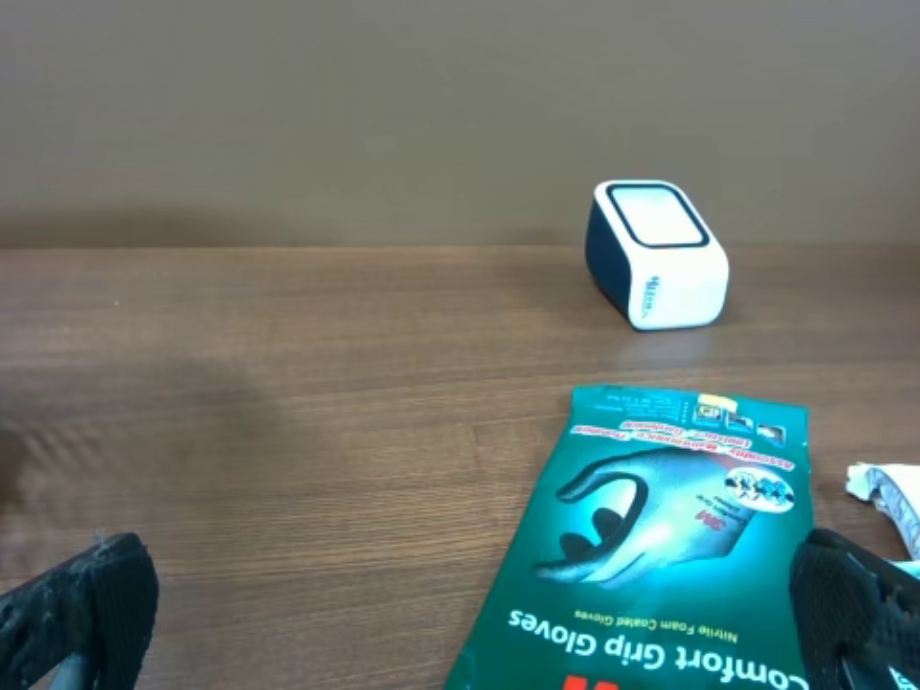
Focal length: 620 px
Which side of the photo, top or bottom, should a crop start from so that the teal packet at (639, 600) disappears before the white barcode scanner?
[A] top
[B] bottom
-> B
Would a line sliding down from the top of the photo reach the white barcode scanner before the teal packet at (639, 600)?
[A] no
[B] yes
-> B
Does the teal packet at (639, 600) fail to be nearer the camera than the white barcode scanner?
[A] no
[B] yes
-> A
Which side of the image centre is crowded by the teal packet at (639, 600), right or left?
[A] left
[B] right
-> B
